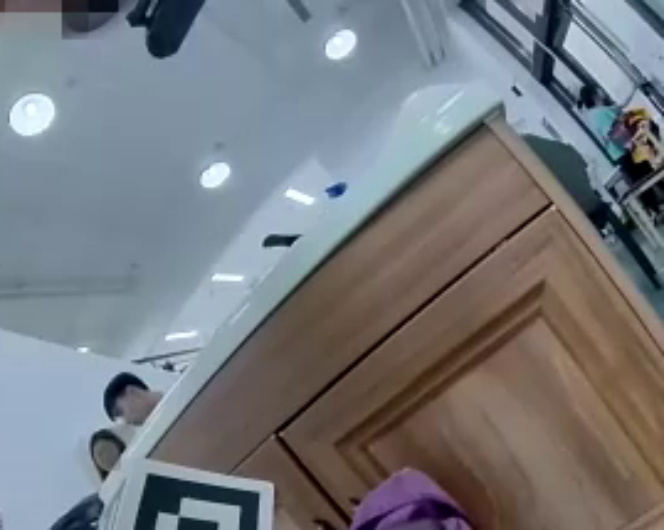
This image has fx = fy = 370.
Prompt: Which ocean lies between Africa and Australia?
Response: The Indian Ocean

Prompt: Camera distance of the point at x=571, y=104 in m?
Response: 4.44

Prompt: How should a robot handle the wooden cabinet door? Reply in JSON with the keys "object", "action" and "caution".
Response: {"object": "wooden cabinet door", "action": "grip its edge or handle and pull slowly, following the arc of the hinge", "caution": "stop if it resists, and keep clear of the countertop above"}

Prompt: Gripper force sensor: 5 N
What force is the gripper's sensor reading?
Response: 5 N

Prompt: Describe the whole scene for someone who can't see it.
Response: The view is tilted and looks up past a wooden cabinet with a pale countertop in a bright, white room with round ceiling lights. Something purple and a black-and-white square marker are at the bottom edge. A couple of people are partly visible at the lower left, and there are large dark-framed windows at the upper right.

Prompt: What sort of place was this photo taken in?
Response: It is a bright indoor room with white walls, ceiling lights and a wooden cabinet.

